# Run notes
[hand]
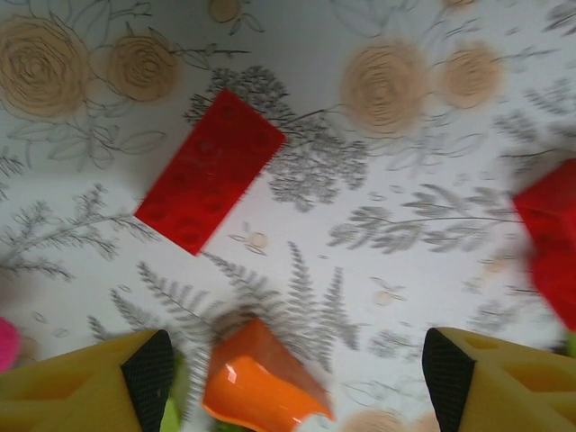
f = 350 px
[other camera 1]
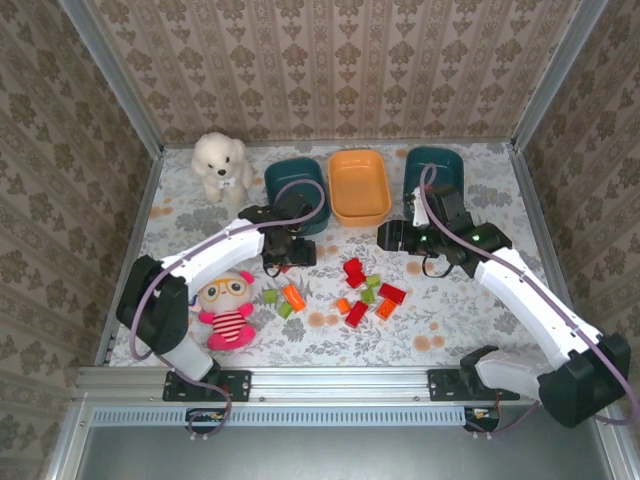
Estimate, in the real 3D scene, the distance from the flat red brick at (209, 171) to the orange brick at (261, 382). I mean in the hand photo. 9.5 centimeters
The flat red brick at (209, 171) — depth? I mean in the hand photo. 14.1 centimeters
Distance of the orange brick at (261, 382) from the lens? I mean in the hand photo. 15.4 centimeters
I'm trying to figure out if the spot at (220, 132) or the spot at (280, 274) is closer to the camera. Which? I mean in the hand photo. the spot at (220, 132)
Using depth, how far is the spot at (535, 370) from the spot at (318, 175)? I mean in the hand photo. 11.5 centimeters
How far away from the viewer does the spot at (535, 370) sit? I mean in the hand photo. 6.9 centimeters
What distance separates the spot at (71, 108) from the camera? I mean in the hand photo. 14.7 centimeters
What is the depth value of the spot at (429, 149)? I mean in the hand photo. 16.9 centimeters
